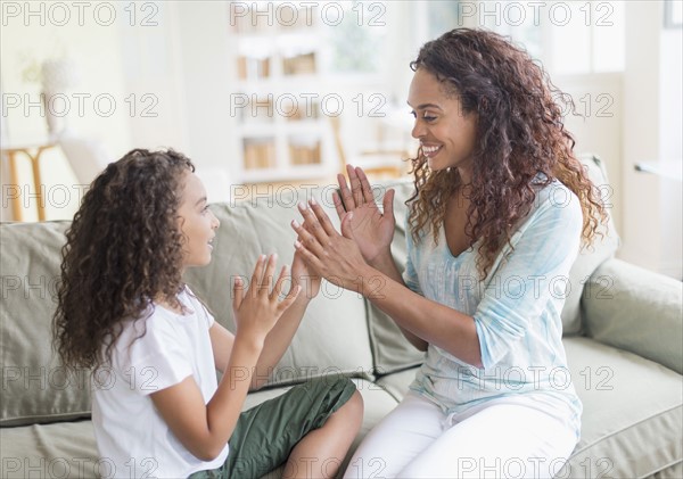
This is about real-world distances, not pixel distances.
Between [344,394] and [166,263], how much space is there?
1.61ft

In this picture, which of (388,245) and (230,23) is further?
(230,23)

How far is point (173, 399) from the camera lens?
1299 mm

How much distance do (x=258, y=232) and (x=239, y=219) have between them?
0.20 feet

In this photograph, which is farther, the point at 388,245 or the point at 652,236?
the point at 652,236

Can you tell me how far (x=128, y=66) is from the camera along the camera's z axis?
21.3ft

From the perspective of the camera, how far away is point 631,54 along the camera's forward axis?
4.13 m

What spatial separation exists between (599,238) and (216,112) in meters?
5.18

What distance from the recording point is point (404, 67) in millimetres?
7895

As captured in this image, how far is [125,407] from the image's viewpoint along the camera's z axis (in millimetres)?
1353

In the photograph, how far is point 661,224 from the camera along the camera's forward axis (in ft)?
13.1

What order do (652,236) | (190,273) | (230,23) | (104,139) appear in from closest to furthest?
(190,273), (652,236), (104,139), (230,23)

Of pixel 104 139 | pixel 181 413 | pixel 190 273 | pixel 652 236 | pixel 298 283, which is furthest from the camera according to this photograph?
pixel 104 139

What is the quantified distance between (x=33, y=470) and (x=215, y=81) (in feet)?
18.3

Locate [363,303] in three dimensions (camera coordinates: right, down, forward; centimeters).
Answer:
(6, 16, 206)

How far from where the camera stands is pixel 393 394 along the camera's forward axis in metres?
1.93

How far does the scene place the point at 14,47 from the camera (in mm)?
4992

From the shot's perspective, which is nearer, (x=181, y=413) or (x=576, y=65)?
(x=181, y=413)

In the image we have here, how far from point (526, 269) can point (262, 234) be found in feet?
2.43

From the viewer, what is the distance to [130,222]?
1.34 metres

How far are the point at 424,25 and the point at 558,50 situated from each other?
2.59m

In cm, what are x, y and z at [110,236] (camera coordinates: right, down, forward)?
(-38, -1, 135)

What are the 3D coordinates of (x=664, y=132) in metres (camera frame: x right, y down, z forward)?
(1.54, -0.51, 3.92)
